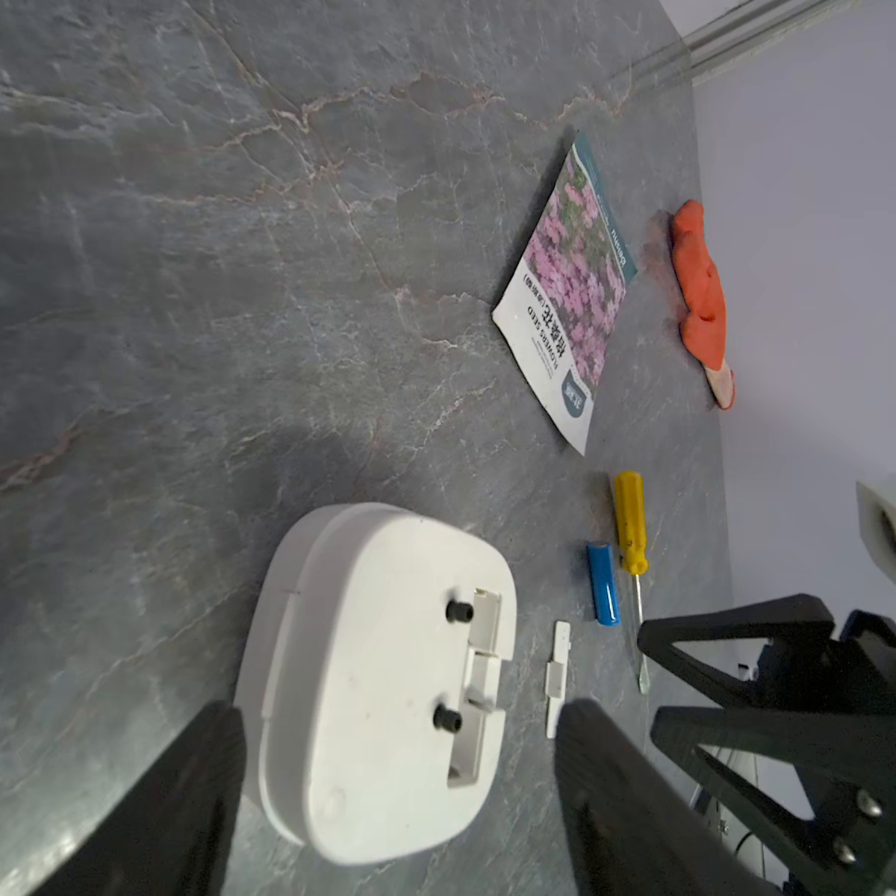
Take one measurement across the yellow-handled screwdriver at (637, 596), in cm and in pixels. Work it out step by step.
Real size ≈ 16.1 cm
Edges: (626, 472), (647, 692)
Size in pixels = √((647 − 626)² + (692 − 472)²) = 221 px
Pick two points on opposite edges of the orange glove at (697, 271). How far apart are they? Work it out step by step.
Real size ≈ 19.2 cm
Edges: (690, 200), (711, 389)
Size in pixels = √((711 − 690)² + (389 − 200)²) = 190 px
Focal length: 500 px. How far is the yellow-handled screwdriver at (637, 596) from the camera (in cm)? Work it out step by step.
Distance = focal length × real size ÷ size in pixels = 500 × 16.1 ÷ 221 = 36.4 cm
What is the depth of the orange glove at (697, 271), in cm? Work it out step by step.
Distance = focal length × real size ÷ size in pixels = 500 × 19.2 ÷ 190 = 50.5 cm
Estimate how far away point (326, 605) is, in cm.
13.3
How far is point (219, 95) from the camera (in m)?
0.154
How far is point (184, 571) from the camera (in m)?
0.139
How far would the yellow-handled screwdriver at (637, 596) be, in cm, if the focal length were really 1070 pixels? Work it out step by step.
Distance = focal length × real size ÷ size in pixels = 1070 × 16.1 ÷ 221 = 78.0 cm
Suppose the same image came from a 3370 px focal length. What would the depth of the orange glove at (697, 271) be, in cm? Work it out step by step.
Distance = focal length × real size ÷ size in pixels = 3370 × 19.2 ÷ 190 = 340.5 cm
